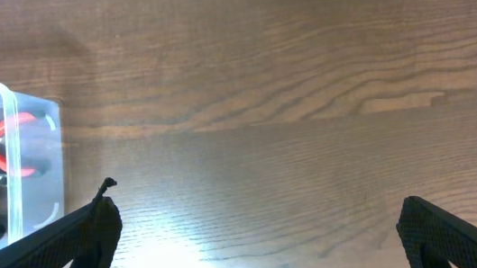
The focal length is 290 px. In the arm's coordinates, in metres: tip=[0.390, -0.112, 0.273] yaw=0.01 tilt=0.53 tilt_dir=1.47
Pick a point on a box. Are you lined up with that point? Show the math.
Box: at (16, 152)
Going straight down, the gripper lands at: (242, 161)
Offset right in the picture ≈ -0.215 m
Offset up in the picture ≈ 0.012 m
Picture right, in the arm's axes = (cos(yaw), sin(yaw)) = (cos(0.01), sin(0.01)) = (1.000, 0.010)
Picture up, in the arm's axes = (-sin(yaw), cos(yaw)) = (-0.010, 1.000)
Move = offset right · picture right + offset up · picture up = -0.215 · (1.000, 0.010) + 0.012 · (-0.010, 1.000) = (-0.215, 0.010) m
Target = tip + move = (0.390, -0.112) + (-0.215, 0.010) = (0.175, -0.102) m
Length of the move = √((-0.215)² + 0.010²) = 0.215 m
Lined up (within 0.02 m)? 0.215 ≥ 0.02, so no
